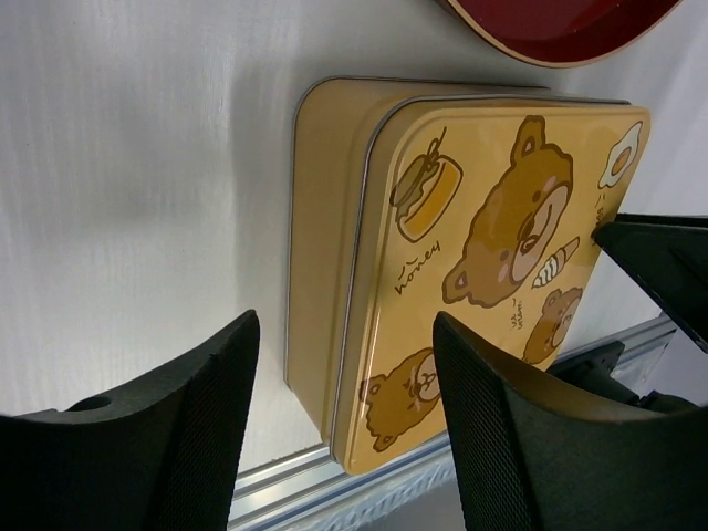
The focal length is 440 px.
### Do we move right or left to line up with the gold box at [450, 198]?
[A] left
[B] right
B

